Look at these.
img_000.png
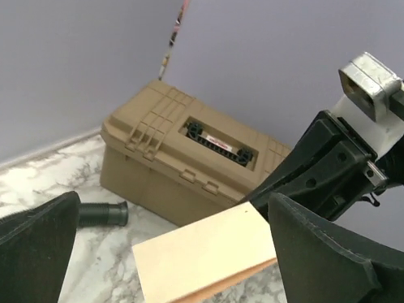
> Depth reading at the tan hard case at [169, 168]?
about 610mm
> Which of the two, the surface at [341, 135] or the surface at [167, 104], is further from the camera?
the surface at [167, 104]
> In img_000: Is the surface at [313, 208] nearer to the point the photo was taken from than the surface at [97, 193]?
yes
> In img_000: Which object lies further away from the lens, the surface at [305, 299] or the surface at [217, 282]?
the surface at [217, 282]
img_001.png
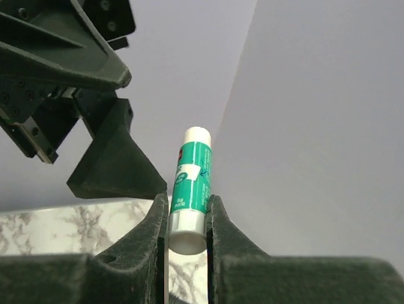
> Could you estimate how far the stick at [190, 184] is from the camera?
about 144mm
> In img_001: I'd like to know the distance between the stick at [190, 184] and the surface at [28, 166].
about 643mm
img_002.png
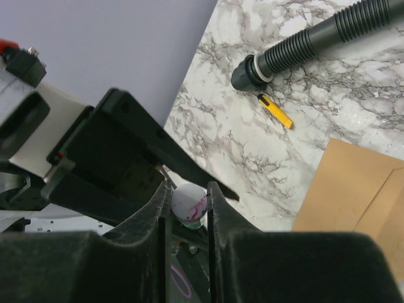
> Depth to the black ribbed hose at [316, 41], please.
about 371mm
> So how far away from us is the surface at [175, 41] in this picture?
about 681mm
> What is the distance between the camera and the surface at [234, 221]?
about 85mm
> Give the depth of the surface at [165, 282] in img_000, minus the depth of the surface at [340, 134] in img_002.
-162mm
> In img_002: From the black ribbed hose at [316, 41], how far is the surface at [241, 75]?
about 137mm
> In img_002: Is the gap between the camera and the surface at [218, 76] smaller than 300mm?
no
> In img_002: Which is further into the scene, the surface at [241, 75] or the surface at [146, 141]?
the surface at [241, 75]
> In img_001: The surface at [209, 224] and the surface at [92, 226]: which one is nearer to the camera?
the surface at [209, 224]
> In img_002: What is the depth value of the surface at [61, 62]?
about 569mm
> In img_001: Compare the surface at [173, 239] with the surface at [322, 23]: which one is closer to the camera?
the surface at [173, 239]
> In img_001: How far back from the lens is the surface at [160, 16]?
about 639mm
